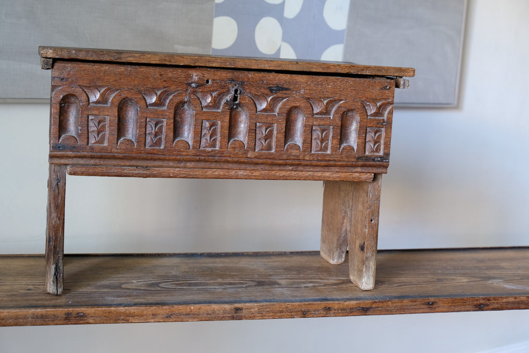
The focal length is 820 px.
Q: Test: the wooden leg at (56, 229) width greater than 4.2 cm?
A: No
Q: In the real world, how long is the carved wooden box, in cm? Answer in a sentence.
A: Judging from the image, the carved wooden box is about 46.3 cm long.
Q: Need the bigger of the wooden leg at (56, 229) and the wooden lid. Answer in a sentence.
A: By real-world size, the winner out of the wooden leg at (56, 229) and the wooden lid is the wooden lid.
